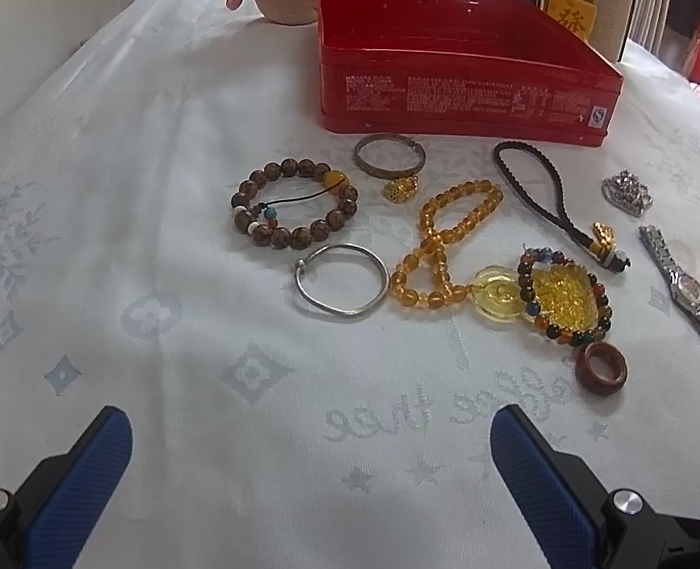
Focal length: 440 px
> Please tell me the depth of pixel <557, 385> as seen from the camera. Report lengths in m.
Estimated at 0.188 m.
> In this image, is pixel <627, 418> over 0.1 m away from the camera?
yes
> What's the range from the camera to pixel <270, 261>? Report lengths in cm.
About 23.5 cm from the camera.
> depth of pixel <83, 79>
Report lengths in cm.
I'd estimate 42.3 cm.
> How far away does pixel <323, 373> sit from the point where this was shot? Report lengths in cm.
It's about 19.2 cm away.
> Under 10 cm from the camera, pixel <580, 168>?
no
